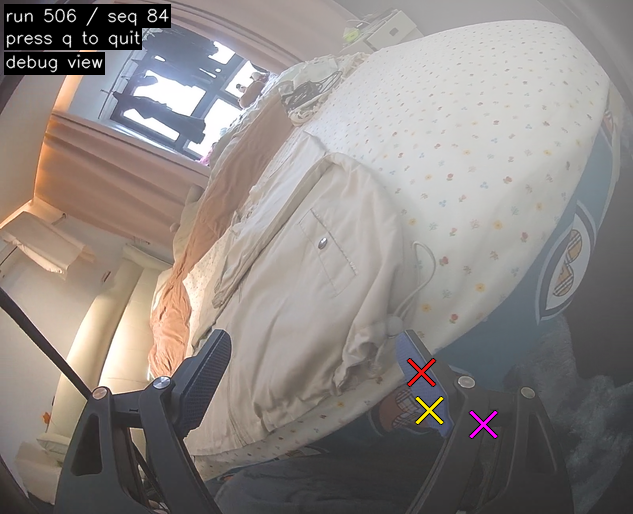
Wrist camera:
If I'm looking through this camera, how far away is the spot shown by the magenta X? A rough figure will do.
That's 0.04 m.
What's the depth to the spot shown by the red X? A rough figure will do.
Close to 0.08 m.
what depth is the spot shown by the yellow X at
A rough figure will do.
That's 0.07 m.
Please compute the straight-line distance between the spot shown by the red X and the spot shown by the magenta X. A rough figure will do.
Best guess: 0.04 m.
